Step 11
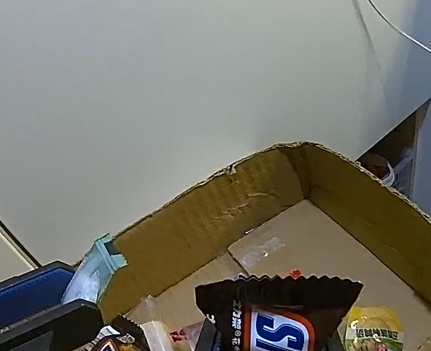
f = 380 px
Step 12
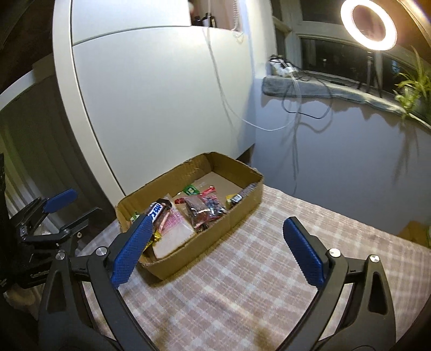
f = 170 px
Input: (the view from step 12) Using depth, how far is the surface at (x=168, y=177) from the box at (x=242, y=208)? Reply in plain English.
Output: The direct distance between the surface at (x=168, y=177) and the box at (x=242, y=208) works out to 17.6cm.
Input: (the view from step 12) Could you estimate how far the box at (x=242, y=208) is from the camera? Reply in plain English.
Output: The camera is separated from the box at (x=242, y=208) by 27.4cm.
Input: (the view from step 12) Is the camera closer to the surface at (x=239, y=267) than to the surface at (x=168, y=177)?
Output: yes
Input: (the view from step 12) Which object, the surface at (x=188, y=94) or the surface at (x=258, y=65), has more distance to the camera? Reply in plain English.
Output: Depth comparison of the surface at (x=188, y=94) and the surface at (x=258, y=65): the farther is the surface at (x=258, y=65).
